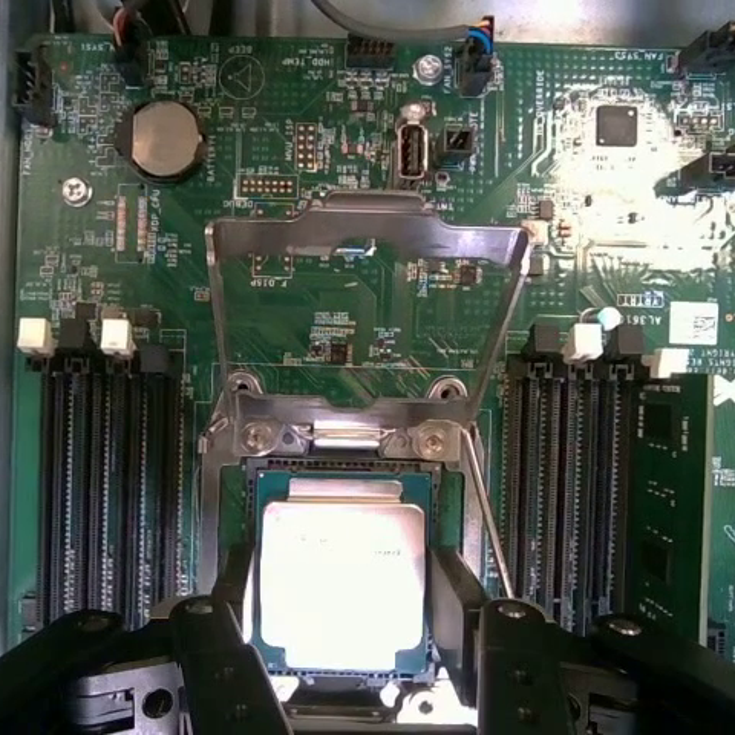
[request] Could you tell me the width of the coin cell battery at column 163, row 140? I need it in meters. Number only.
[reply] 0.024
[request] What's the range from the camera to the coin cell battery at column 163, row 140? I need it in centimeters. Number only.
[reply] 16.0
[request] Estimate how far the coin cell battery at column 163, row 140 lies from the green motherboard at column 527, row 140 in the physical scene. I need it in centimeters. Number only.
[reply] 9.9
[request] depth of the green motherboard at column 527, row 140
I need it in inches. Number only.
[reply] 6.5
